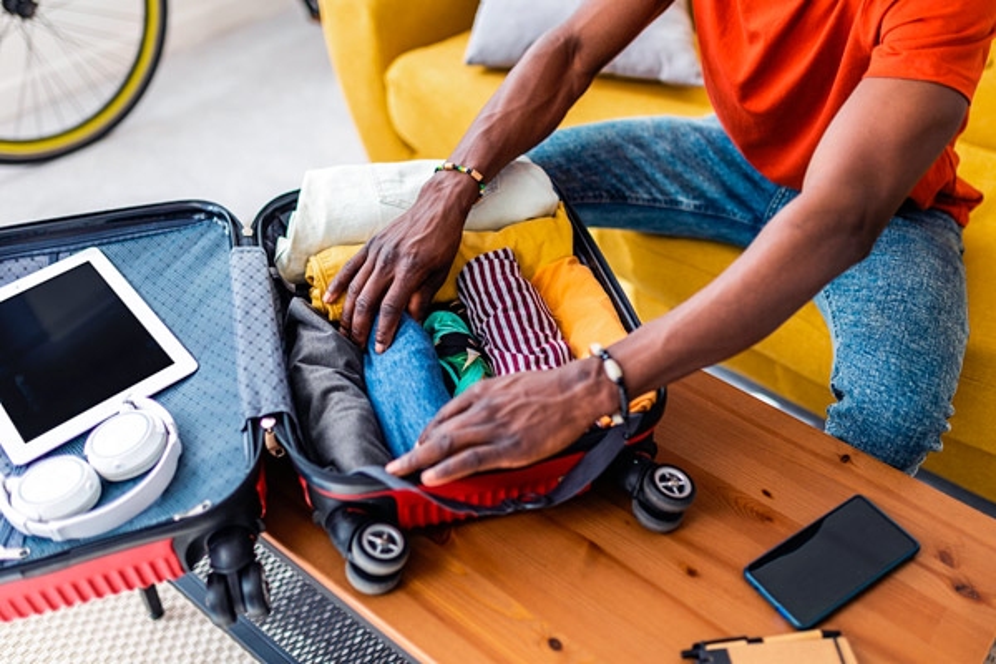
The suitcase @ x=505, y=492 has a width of 0.4 m.
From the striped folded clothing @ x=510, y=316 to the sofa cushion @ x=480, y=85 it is 0.6 m.
